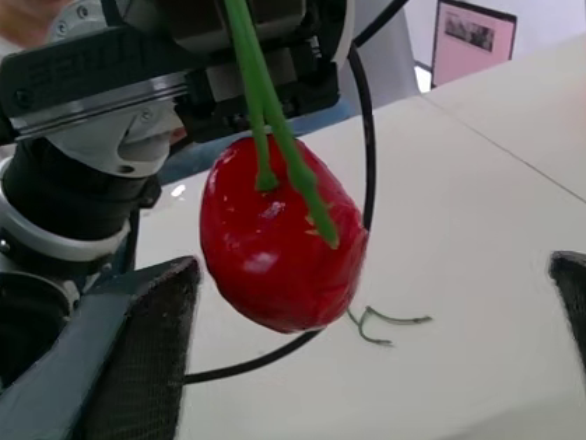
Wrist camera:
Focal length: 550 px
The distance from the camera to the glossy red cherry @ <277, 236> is 9.1 centimetres.
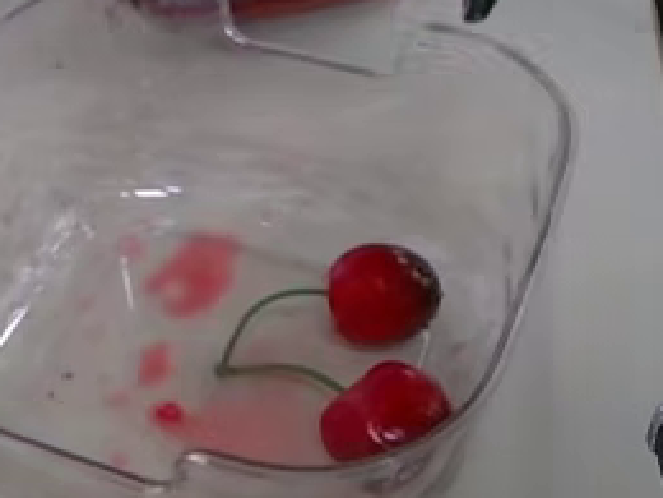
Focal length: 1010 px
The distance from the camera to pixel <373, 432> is 24.5 centimetres.
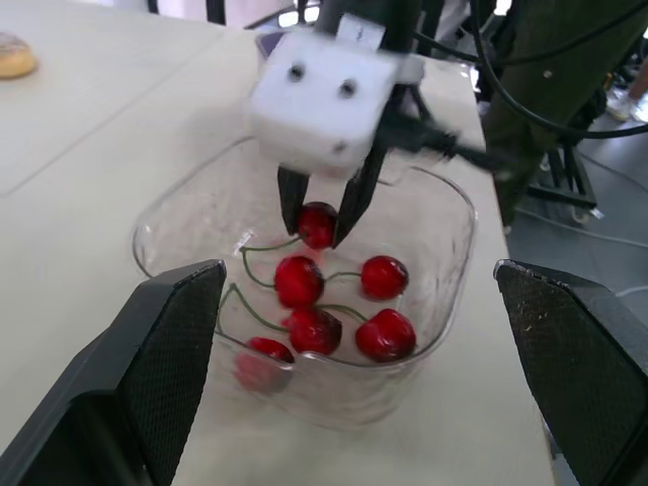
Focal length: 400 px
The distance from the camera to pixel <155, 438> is 6.4 centimetres.
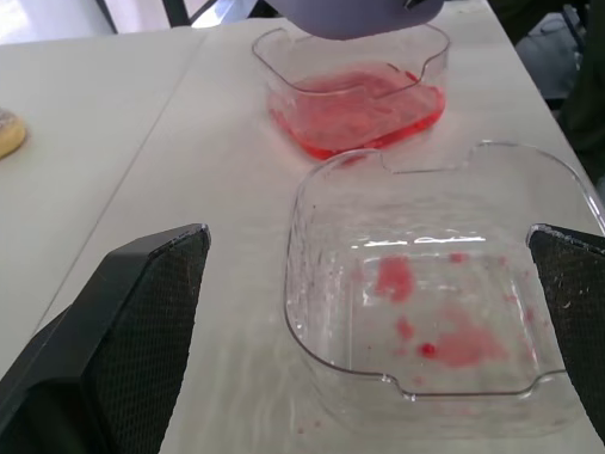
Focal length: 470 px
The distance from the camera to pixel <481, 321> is 25.9 centimetres.
